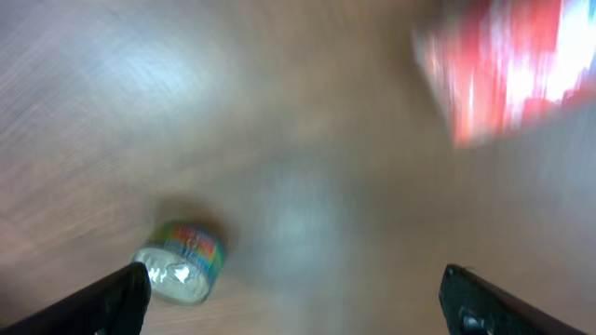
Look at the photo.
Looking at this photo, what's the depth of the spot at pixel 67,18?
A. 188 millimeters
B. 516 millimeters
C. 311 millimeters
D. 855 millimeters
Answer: A
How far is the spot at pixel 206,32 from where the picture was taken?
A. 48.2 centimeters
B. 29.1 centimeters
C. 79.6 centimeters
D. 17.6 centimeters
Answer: D
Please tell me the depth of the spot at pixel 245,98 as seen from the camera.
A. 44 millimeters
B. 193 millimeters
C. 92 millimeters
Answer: B
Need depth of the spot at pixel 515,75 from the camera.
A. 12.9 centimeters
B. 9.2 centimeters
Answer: A
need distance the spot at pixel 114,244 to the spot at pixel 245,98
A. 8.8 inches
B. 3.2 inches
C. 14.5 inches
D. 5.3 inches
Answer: A
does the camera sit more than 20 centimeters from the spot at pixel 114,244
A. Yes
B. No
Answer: A
